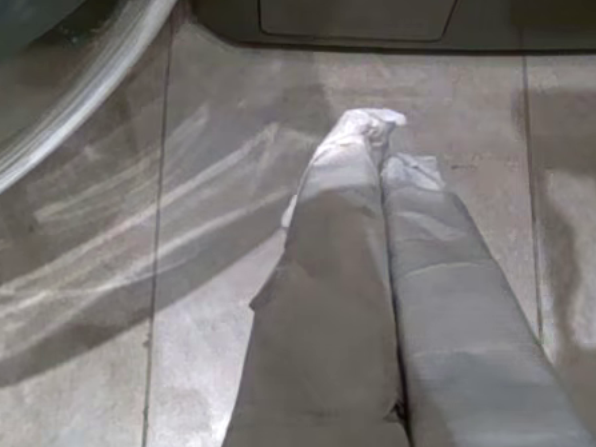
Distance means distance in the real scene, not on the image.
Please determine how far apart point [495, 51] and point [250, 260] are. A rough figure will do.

Roughly 30 centimeters.

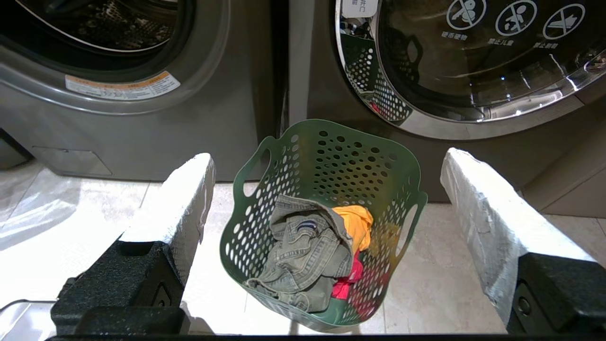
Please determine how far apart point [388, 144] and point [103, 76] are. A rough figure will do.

Roughly 62 centimeters.

